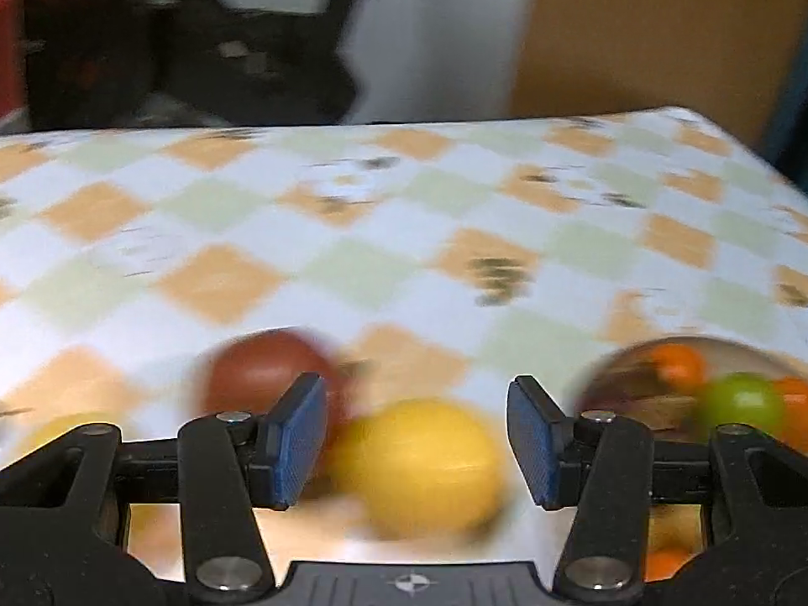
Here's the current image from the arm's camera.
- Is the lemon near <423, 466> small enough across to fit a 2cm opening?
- No
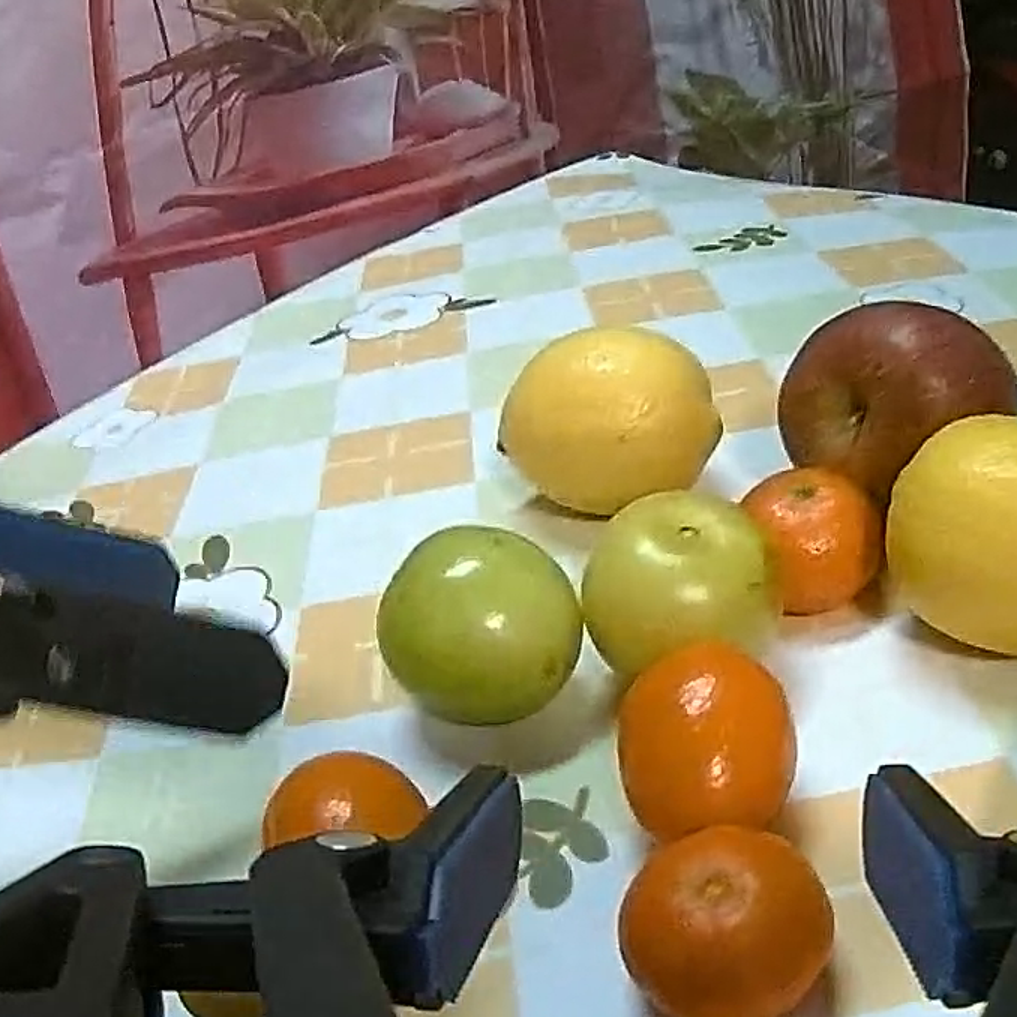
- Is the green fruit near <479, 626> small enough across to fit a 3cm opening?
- No
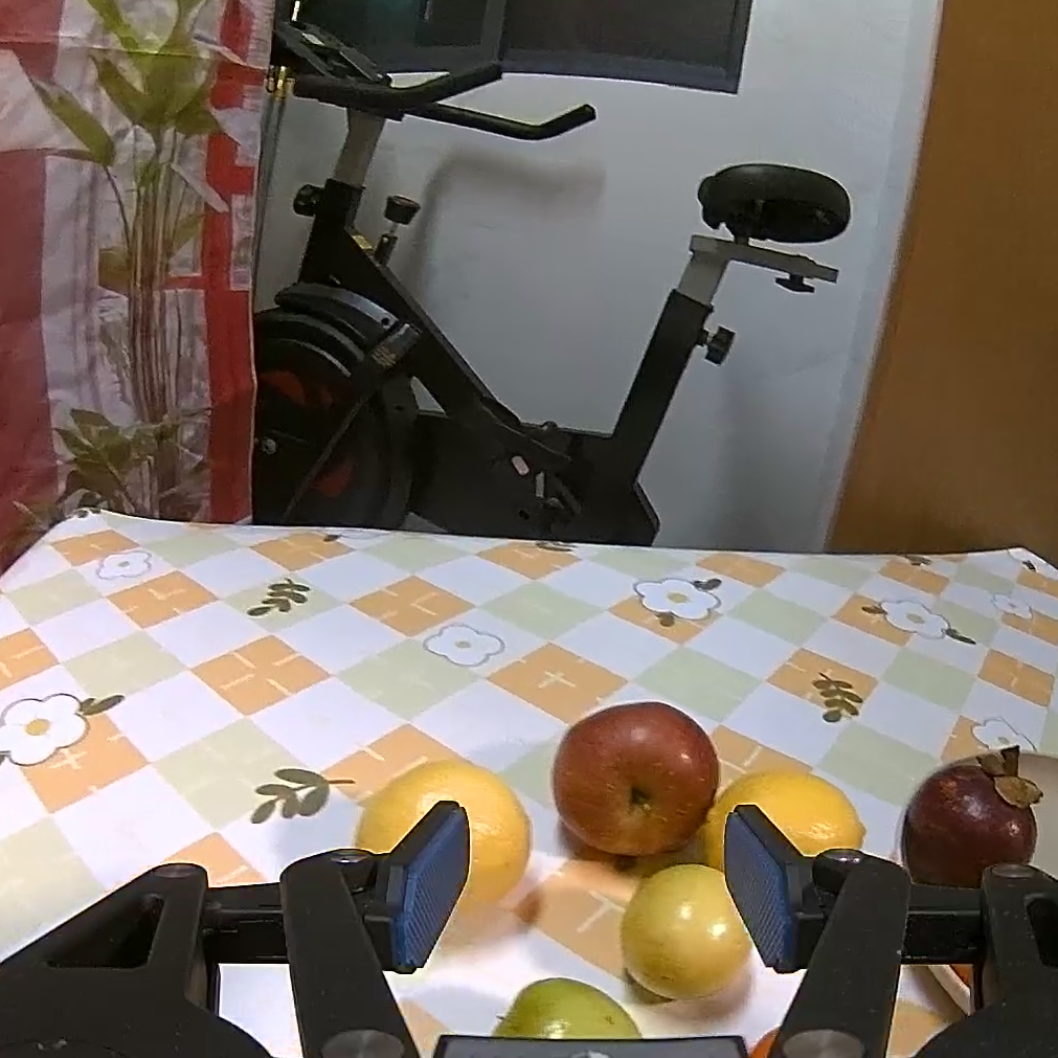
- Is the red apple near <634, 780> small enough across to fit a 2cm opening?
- No
